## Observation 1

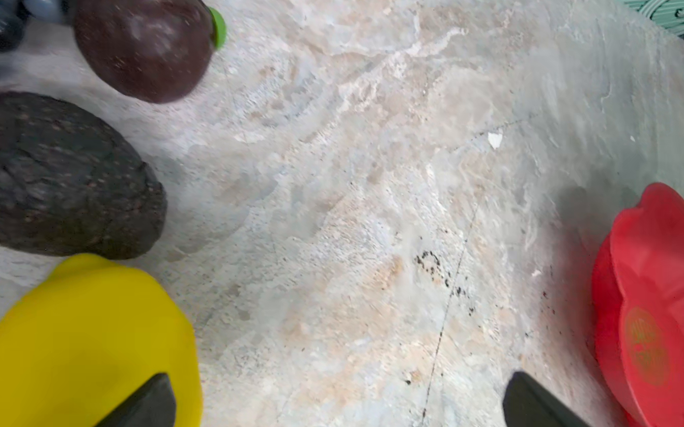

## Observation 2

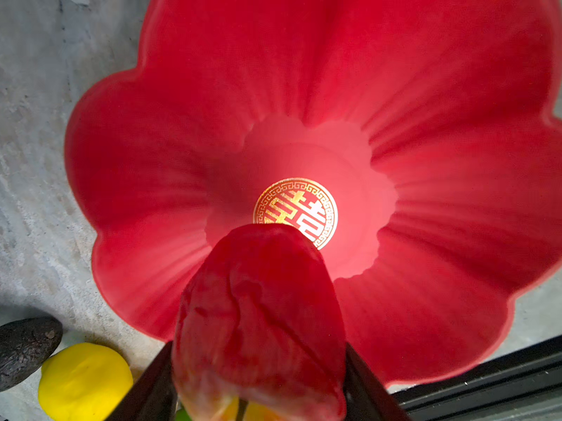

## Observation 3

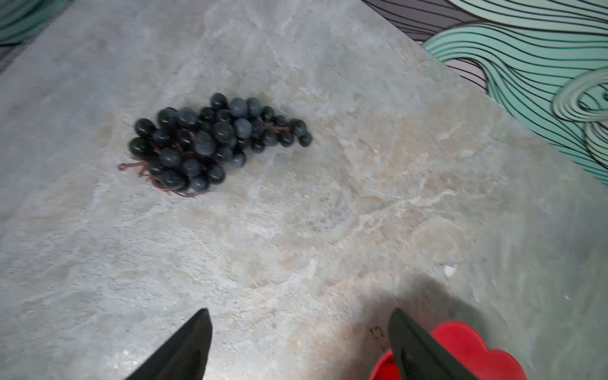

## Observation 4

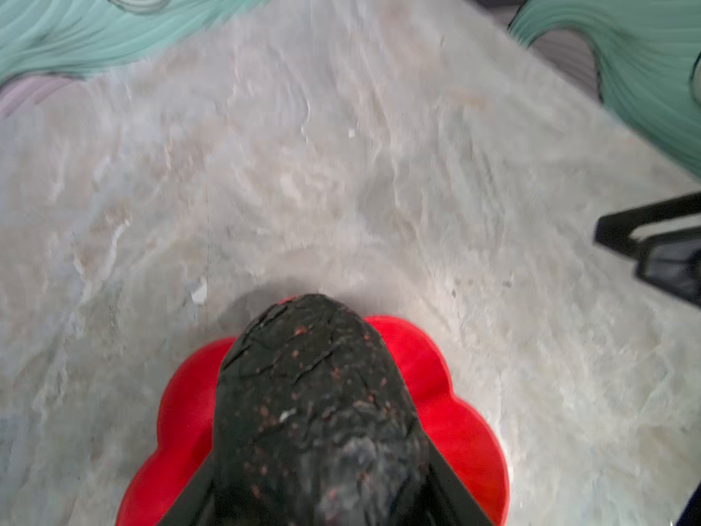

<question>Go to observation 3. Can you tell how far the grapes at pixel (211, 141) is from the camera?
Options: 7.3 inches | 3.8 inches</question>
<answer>7.3 inches</answer>
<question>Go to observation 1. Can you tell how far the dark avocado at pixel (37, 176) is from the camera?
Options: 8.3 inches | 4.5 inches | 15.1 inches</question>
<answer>4.5 inches</answer>
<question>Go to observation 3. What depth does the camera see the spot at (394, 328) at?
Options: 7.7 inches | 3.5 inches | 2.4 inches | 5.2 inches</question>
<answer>3.5 inches</answer>
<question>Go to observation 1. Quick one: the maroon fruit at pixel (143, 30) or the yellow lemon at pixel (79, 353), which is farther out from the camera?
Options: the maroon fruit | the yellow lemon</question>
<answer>the maroon fruit</answer>
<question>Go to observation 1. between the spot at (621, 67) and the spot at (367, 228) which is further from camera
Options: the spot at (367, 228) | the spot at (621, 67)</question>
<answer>the spot at (621, 67)</answer>
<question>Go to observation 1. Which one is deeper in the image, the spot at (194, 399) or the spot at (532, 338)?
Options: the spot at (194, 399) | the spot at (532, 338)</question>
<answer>the spot at (532, 338)</answer>
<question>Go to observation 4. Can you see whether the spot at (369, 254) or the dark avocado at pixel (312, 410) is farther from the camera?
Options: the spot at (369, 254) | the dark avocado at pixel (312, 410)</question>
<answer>the spot at (369, 254)</answer>
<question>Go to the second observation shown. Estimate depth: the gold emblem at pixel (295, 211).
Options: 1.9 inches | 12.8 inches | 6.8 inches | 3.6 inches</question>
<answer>6.8 inches</answer>
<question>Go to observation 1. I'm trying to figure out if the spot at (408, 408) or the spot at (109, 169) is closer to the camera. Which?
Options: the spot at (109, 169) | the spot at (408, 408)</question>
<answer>the spot at (109, 169)</answer>
